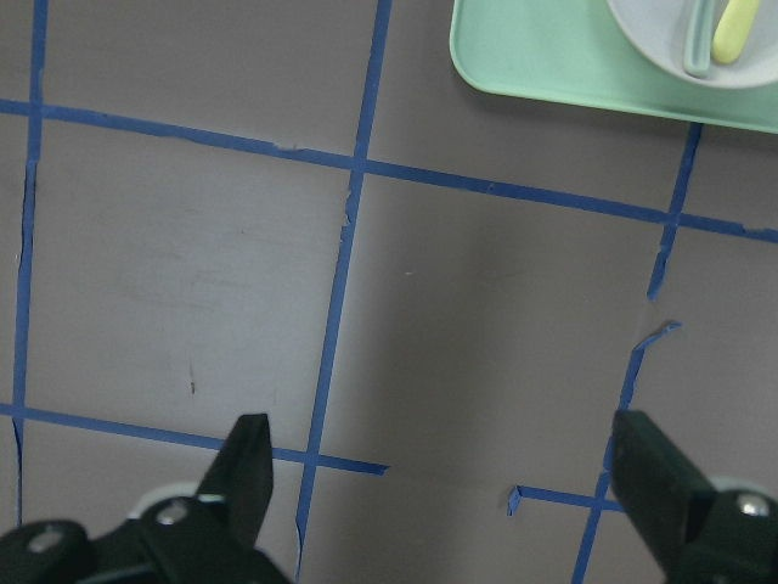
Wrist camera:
The lateral offset of the round off-white plate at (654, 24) from the gripper fingertips is 16.2 centimeters right.
The remaining forward travel before the fingers are even with the round off-white plate is 28.4 centimeters.
